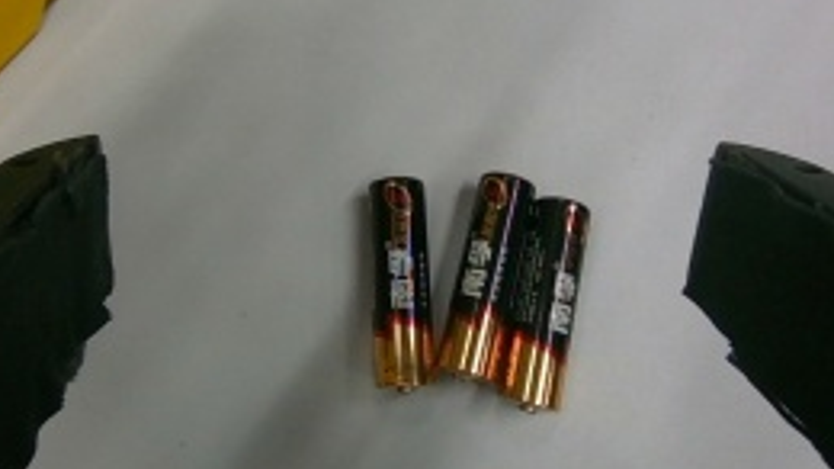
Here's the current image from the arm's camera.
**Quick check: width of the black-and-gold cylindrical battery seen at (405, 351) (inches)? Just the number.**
0.5

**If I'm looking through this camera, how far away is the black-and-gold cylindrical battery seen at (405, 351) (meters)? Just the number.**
0.159

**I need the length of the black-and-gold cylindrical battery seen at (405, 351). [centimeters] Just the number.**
4.9

